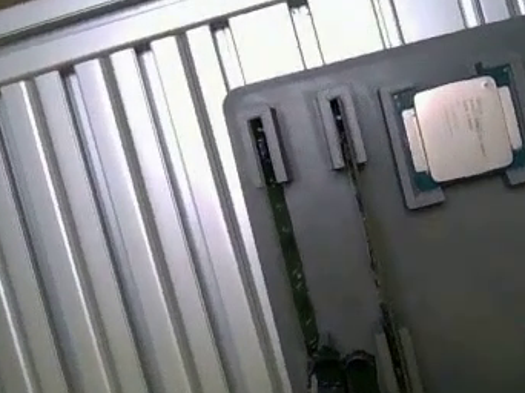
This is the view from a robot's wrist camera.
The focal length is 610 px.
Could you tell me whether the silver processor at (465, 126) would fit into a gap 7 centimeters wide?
Yes
